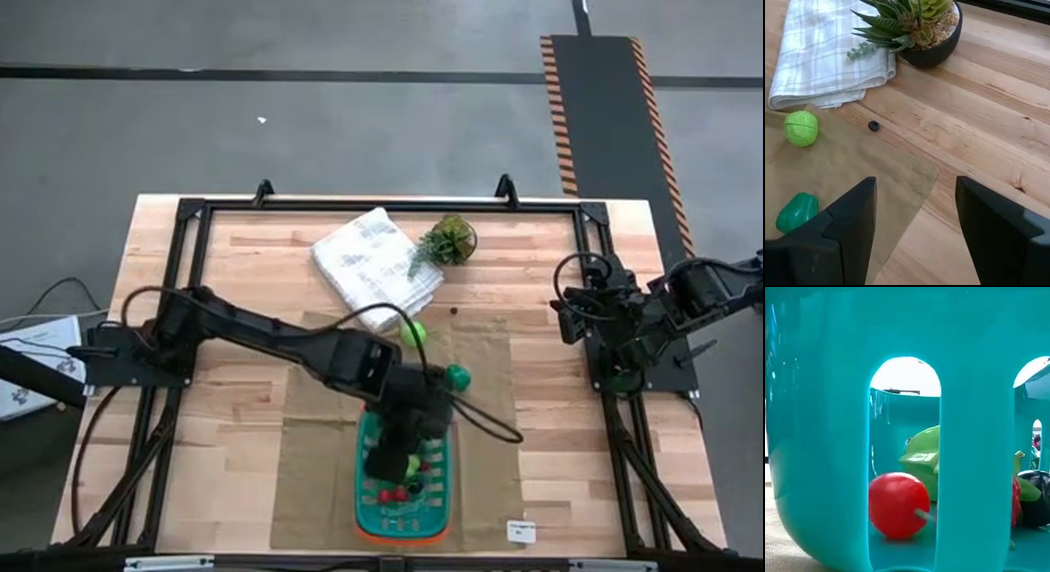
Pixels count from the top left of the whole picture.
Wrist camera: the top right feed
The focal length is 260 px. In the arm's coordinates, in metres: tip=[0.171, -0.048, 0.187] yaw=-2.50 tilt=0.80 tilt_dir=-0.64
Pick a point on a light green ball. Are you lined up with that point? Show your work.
Light green ball: pixel (801, 129)
Spot straight below the gripper: (955, 227)
Error right in the picture: about -0.194 m
Error up in the picture: about 0.129 m
Picture right, in the arm's axes = (cos(yaw), sin(yaw)) = (cos(-2.50), sin(-2.50)) = (-0.801, -0.598)
Picture up, in the arm's axes = (-sin(yaw), cos(yaw)) = (0.598, -0.801)
Move = error right * picture right + error up * picture up = -0.194 * (-0.801, -0.598) + 0.129 * (0.598, -0.801) = (0.233, 0.013) m
Target = tip + move = (0.171, -0.048) + (0.233, 0.013) = (0.404, -0.035) m
Distance to move = sqrt(0.233^2 + 0.013^2) = 0.233 m
Lined up (within 0.02 m)? 0.233 >= 0.02, so no
